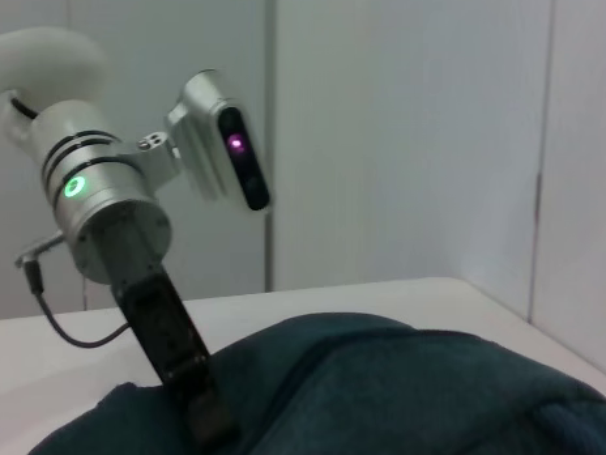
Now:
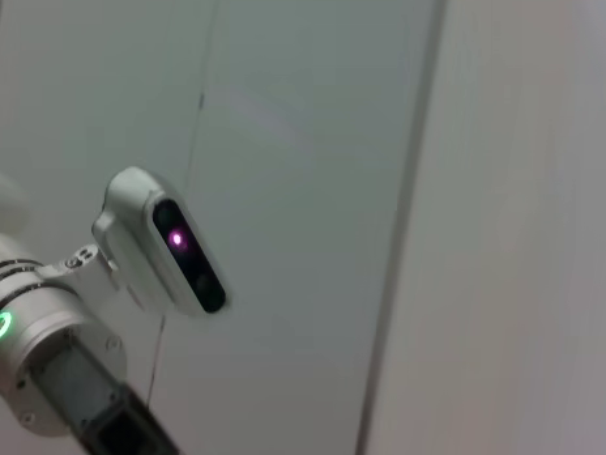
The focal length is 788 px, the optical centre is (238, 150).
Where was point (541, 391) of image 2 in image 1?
[390, 132]
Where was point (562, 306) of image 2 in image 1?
[396, 64]
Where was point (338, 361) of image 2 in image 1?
hidden
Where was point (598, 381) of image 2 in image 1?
[426, 114]
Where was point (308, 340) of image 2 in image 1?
hidden
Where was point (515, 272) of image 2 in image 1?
[361, 45]
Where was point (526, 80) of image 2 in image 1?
out of view
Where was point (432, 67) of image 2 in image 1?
out of view
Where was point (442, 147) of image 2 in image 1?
out of view
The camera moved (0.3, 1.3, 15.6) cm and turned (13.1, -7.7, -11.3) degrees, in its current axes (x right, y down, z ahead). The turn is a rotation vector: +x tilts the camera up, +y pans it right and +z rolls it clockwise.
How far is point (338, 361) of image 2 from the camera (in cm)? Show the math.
Match in image 1: hidden, so can't triangulate
Depth ≈ 118.1 cm
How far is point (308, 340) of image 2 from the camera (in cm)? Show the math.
Match in image 1: hidden, so can't triangulate
Depth ≈ 116.6 cm
